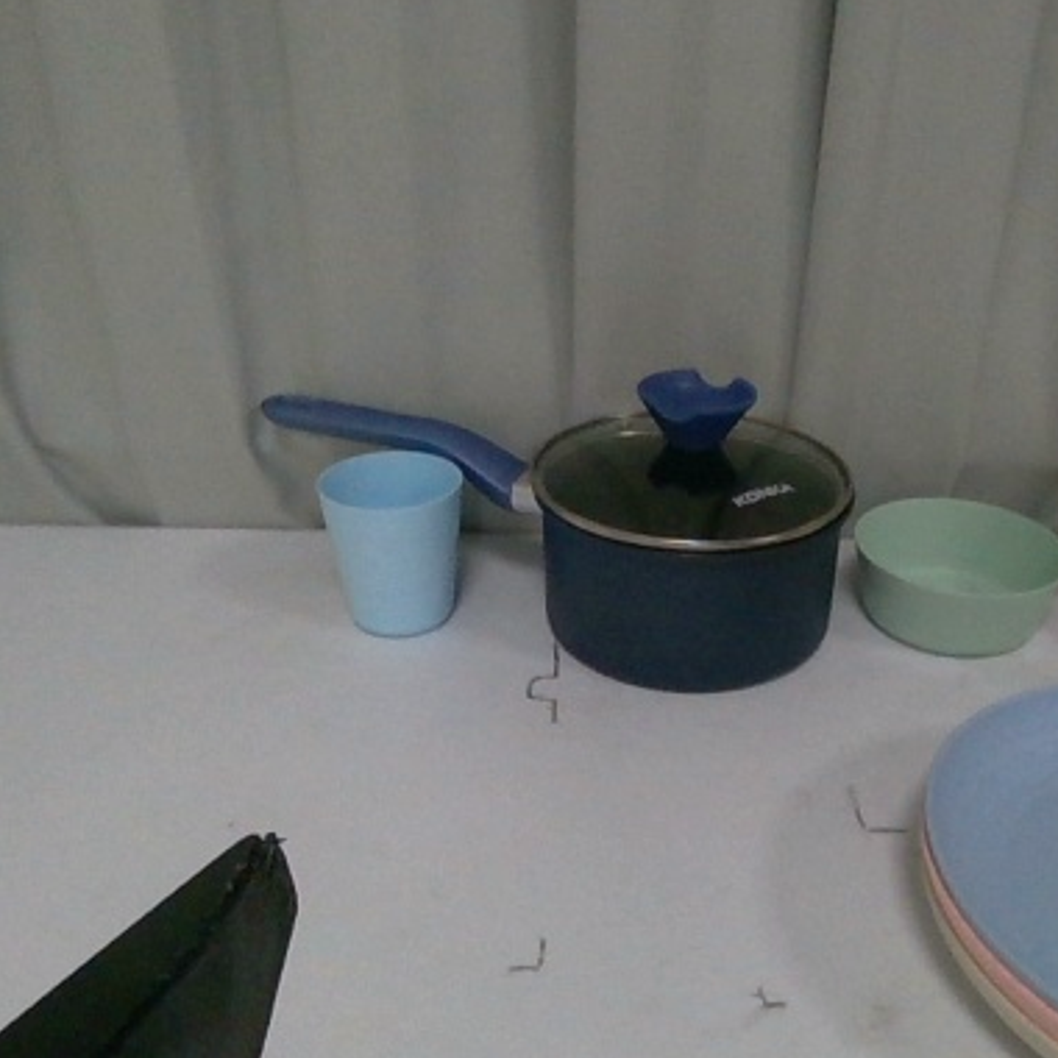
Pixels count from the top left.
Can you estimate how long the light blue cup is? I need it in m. I make the light blue cup about 0.102 metres.
